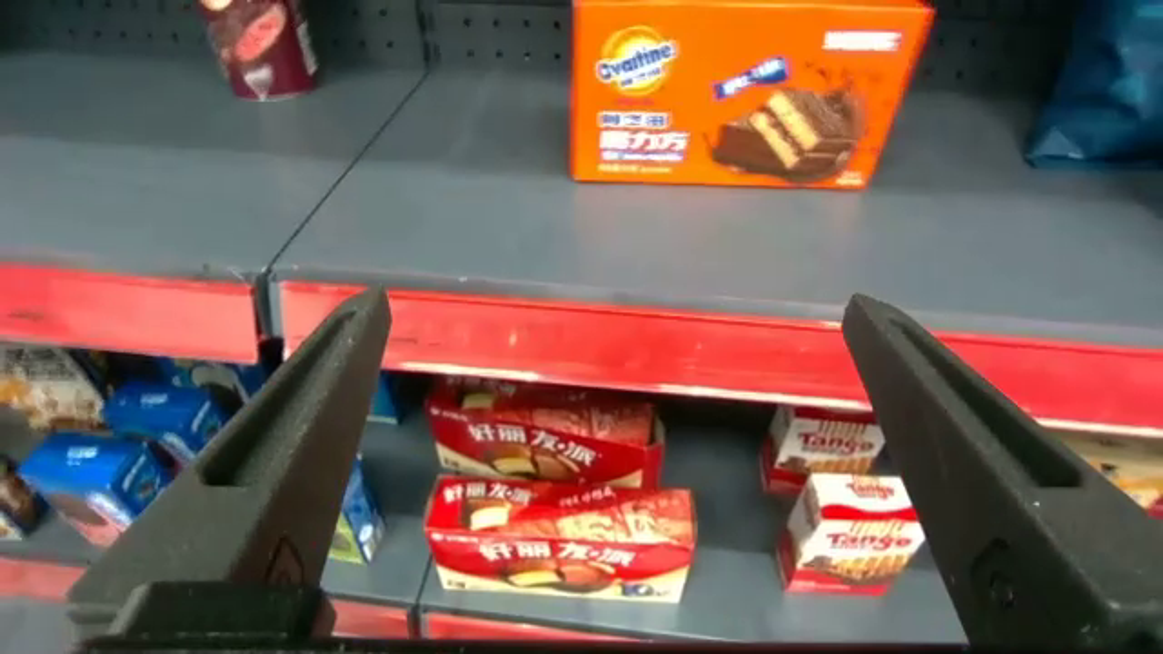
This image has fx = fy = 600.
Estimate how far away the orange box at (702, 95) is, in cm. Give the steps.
Real size ≈ 17.8 cm
Opposite edges: (571, 95), (902, 95)
Size in pixels = 902 - 571 = 331 px
Distance from the camera = focal length * real size / size in pixels = 600 * 17.8 / 331 = 32.3 cm
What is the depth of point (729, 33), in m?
0.31
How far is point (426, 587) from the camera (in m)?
0.59
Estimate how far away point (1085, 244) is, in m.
0.31
